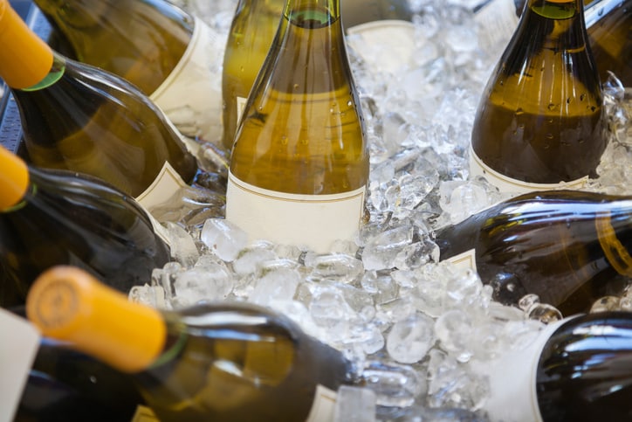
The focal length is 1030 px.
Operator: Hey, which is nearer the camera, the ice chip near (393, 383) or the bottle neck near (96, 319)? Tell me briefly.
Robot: The bottle neck, it seems.
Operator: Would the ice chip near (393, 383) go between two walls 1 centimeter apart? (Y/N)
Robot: N
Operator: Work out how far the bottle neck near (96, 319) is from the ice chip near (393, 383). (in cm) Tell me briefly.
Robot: Looks like 19.0 centimeters.
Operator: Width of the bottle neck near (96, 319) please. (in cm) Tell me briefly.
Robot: I'd put it at 2.8 centimeters.
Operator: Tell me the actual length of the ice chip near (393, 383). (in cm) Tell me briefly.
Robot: 3.4 centimeters, roughly.
